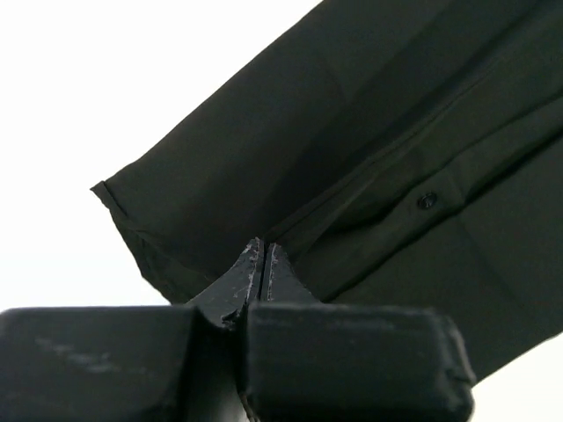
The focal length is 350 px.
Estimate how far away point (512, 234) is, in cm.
22.3
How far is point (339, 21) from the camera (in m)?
0.190
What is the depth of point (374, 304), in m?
0.232
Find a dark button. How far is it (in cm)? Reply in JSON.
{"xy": [427, 200], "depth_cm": 21.3}
